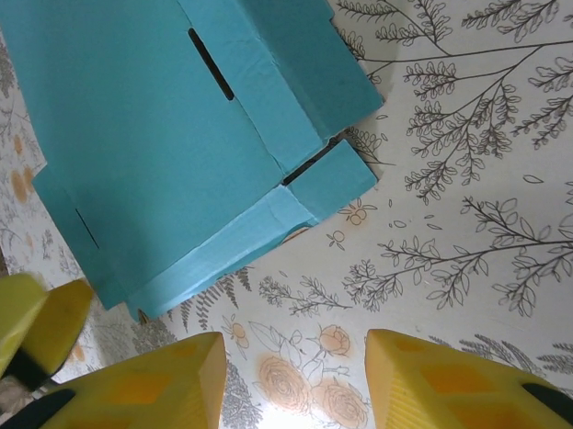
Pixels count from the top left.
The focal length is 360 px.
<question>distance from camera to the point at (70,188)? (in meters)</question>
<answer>0.285 meters</answer>
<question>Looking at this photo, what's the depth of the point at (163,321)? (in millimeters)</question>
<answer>289 millimeters</answer>
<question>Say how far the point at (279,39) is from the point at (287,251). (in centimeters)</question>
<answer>10.2 centimeters</answer>
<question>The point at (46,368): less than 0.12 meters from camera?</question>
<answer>nope</answer>
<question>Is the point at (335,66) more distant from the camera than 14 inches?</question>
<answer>nope</answer>
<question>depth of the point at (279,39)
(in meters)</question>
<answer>0.146 meters</answer>
